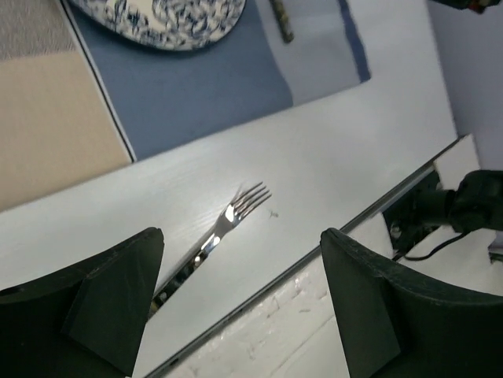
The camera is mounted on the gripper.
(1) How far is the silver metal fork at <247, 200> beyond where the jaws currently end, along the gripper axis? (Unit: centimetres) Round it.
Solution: I'd say 14 cm.
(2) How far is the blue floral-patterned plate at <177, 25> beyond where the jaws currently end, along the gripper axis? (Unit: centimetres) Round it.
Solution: I'd say 24 cm.
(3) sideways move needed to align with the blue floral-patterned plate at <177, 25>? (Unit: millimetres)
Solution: That's 70 mm left.
